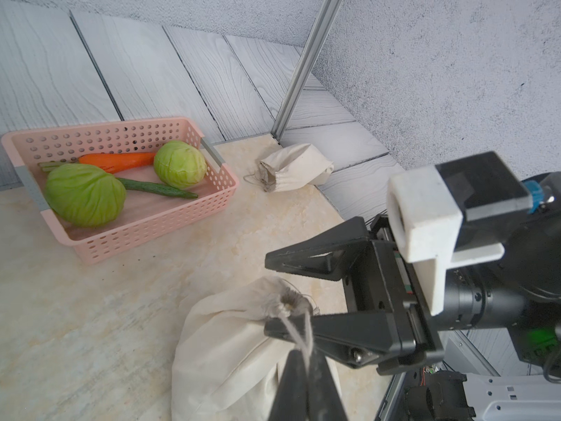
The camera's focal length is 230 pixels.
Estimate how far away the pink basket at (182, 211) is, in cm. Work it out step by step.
True size: about 21.2 cm
Edge pixels: (104, 123), (152, 238)
Apparent size = sqrt((152 - 104)^2 + (238 - 123)^2) = 125 px
Distance = focal length * true size / apparent size = 230 * 21.2 / 125 = 39.0 cm
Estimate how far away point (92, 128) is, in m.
0.406
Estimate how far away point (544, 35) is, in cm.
42.3
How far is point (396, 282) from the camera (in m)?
0.150
